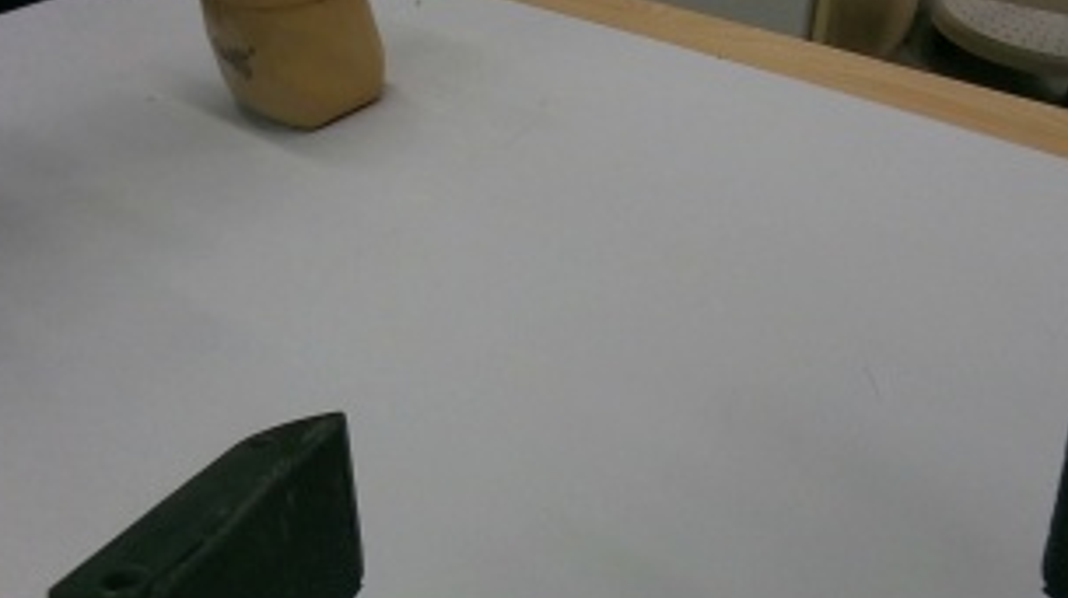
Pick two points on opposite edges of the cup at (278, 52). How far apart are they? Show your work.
Actual span ≈ 7.5 cm
Endpoints: (215, 52), (383, 52)
Apparent span = 383 - 215 = 168 px
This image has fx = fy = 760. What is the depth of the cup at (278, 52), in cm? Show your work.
Depth = focal length * actual span / apparent span = 760 * 7.5 / 168 = 33.9 cm
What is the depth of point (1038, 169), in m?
0.345
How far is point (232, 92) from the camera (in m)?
0.374
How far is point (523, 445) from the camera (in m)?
0.237
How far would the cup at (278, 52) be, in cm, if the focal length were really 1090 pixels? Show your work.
Depth = focal length * actual span / apparent span = 1090 * 7.5 / 168 = 48.7 cm
